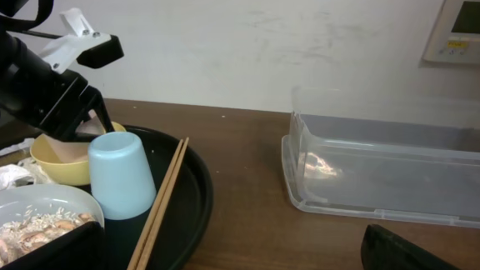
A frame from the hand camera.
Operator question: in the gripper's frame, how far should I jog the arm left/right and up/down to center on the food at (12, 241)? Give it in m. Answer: The in-plane displacement from the gripper axis to the food at (12, 241) amounts to 0.222 m to the left and 0.137 m down.
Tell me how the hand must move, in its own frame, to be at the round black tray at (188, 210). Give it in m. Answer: In the end effector's own frame, reaching the round black tray at (188, 210) takes a move of 0.055 m to the left, 0.151 m down and 0.196 m forward.
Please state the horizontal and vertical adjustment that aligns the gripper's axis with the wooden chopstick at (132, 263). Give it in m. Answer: In the gripper's own frame, pointing the fingers straight at the wooden chopstick at (132, 263) calls for a shift of 0.095 m to the left and 0.146 m down.
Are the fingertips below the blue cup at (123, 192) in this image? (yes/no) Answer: Yes.
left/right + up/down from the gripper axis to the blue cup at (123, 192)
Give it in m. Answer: To center the blue cup at (123, 192) on the tool axis, the gripper moves 0.123 m to the left and 0.111 m down.
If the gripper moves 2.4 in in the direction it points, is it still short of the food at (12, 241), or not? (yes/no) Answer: yes
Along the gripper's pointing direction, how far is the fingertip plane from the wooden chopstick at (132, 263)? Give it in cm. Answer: The wooden chopstick at (132, 263): 11.2 cm.
